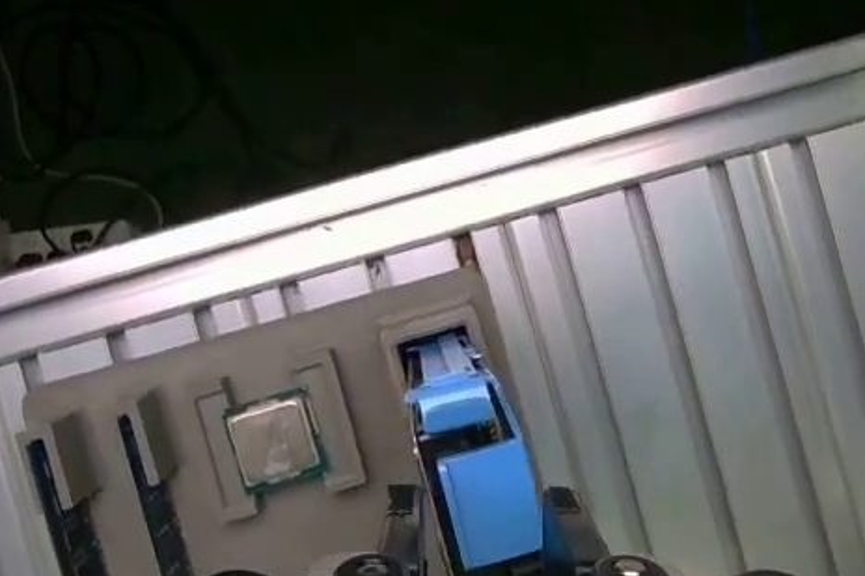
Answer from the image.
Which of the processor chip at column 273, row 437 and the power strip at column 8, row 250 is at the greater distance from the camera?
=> The power strip
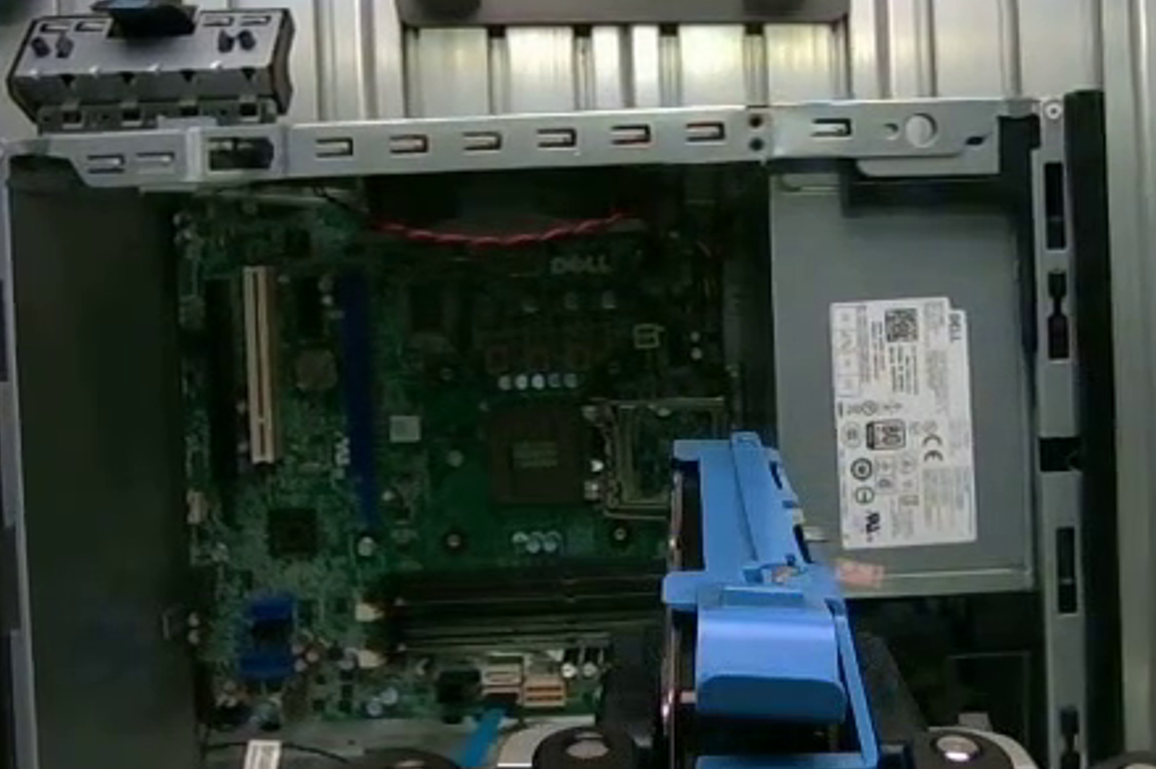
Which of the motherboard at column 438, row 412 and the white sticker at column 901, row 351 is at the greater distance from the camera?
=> The motherboard
